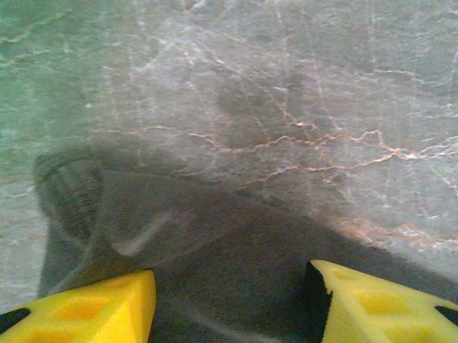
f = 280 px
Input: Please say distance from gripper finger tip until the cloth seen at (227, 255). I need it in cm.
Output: 1.2 centimetres
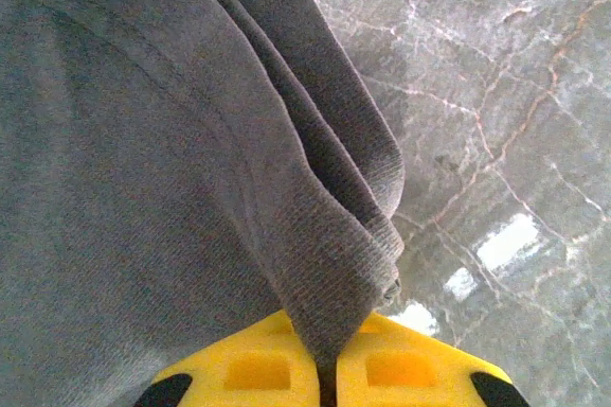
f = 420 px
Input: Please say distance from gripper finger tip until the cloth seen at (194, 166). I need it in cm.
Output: 4.8 centimetres
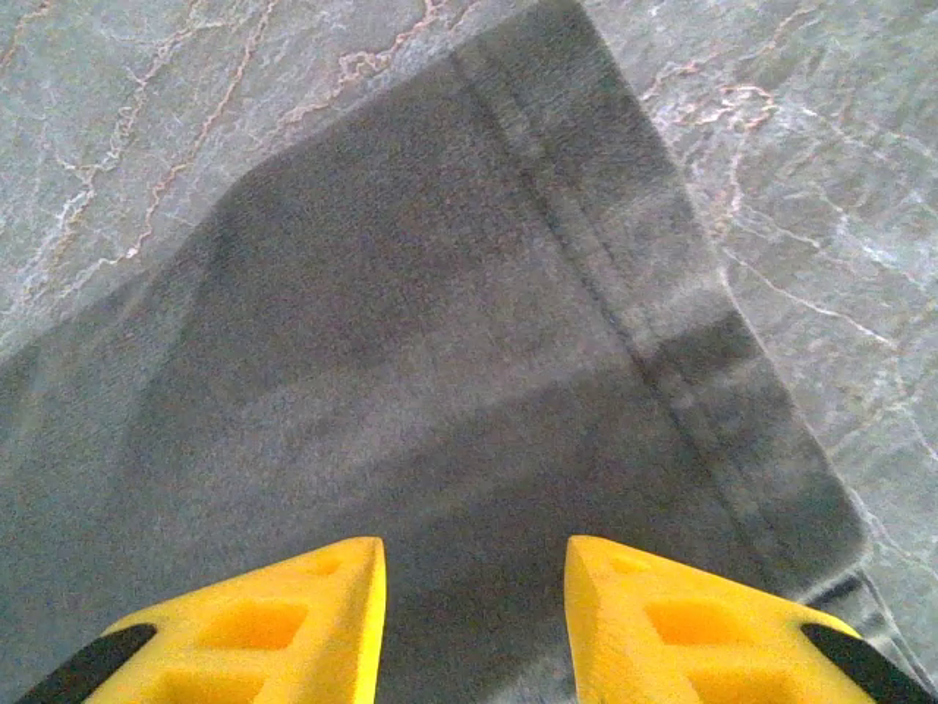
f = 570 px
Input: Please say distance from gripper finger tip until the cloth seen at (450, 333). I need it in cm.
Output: 4.6 centimetres
